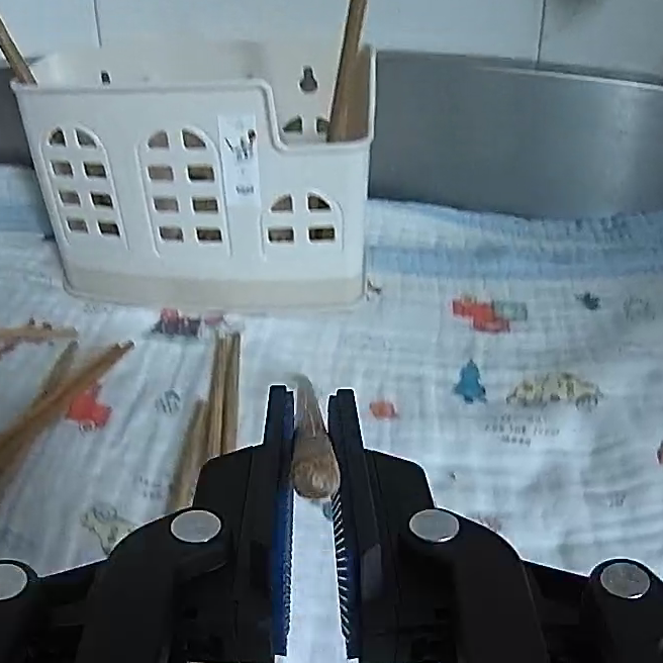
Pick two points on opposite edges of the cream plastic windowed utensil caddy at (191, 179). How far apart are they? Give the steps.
Actual span ≈ 15.8 cm
Edges: (189, 310), (195, 42)
Span in pixels = √((195 − 189)² + (310 − 42)²) = 268 px
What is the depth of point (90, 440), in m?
0.28
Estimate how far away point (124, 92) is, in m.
0.29
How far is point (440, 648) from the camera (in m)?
0.06
